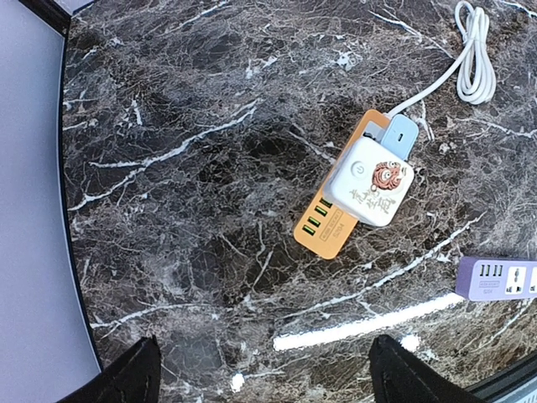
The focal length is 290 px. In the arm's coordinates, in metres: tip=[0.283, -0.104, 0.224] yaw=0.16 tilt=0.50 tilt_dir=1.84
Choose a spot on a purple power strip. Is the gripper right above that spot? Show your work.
Purple power strip: pixel (485, 279)
Where the gripper would land: (279, 268)
Gap right in the image ≈ 0.239 m
Gap up in the image ≈ -0.024 m
Image right, in the arm's axes = (cos(yaw), sin(yaw)) = (cos(0.16), sin(0.16)) = (0.987, 0.159)
Image up, in the arm's axes = (-sin(yaw), cos(yaw)) = (-0.159, 0.987)
Move = gap right × image right + gap up × image up = 0.239 × (0.987, 0.159) + (-0.024) × (-0.159, 0.987) = (0.240, 0.014) m
Goal = tip + move = (0.283, -0.104) + (0.240, 0.014) = (0.523, -0.090) m
Length of the move = √(0.240² + 0.014²) = 0.240 m
Lined up (within 0.02 m)? 0.240 ≥ 0.02, so no
